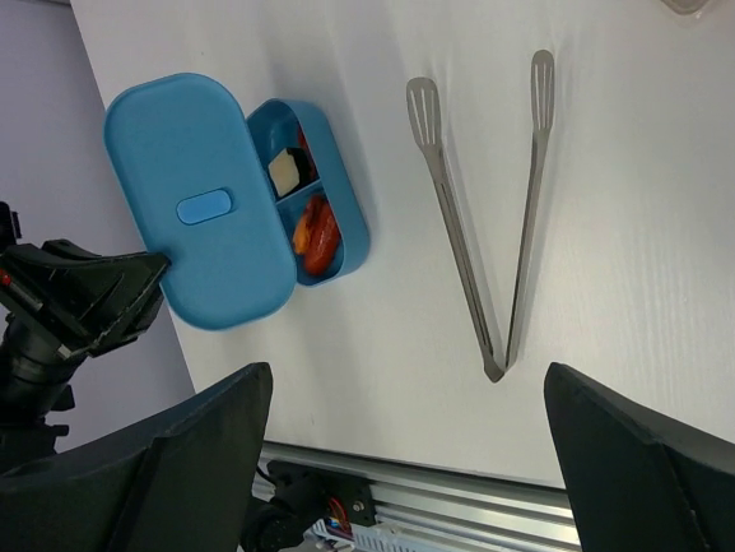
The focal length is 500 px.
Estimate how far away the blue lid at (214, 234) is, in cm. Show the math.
Physical size ≈ 18.5 cm
Opposite edges: (155, 82), (247, 320)
Size in the image = √((247 - 155)² + (320 - 82)²) = 255 px
Distance = focal length · physical size / size in the image = 500 · 18.5 / 255 = 36.3 cm
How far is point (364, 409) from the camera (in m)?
0.600
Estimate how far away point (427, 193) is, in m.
0.465
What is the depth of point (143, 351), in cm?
81.3
